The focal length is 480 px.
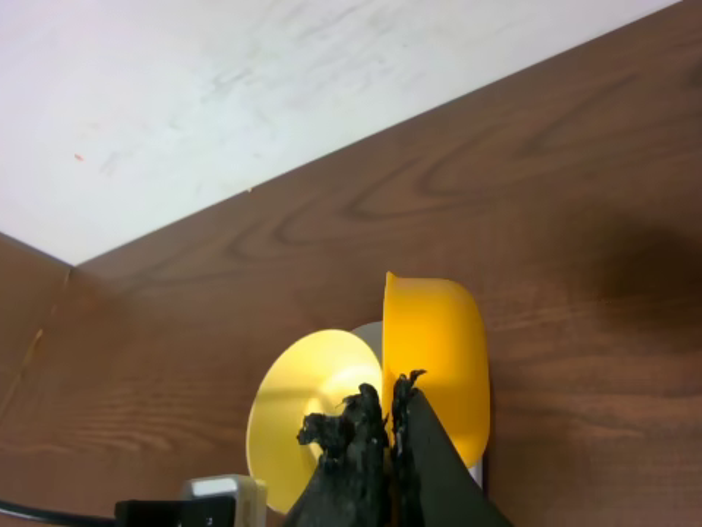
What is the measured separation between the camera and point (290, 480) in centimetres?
32.8

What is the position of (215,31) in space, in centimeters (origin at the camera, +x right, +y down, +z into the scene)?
(-13.3, -23.0, 47.3)

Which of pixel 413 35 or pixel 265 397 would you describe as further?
pixel 413 35

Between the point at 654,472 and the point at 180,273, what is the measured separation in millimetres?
609

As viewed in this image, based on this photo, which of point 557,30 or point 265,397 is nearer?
point 265,397

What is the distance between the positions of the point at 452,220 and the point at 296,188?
250mm

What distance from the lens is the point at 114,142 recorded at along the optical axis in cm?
63.6

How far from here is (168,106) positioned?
0.566 m

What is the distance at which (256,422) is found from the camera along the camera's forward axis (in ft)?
1.128

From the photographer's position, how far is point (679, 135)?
1.092 feet

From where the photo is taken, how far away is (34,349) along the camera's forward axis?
89.2 cm

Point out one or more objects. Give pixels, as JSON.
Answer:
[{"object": "yellow scoop", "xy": [436, 359]}]

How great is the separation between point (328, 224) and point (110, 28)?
0.971ft

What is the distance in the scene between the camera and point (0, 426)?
81.9 centimetres

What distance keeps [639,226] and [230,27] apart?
0.407m

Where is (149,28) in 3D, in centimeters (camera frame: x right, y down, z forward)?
(-20.1, -23.6, 48.1)

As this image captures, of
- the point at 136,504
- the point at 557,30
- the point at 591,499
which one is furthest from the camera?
the point at 557,30

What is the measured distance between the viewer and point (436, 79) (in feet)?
1.594
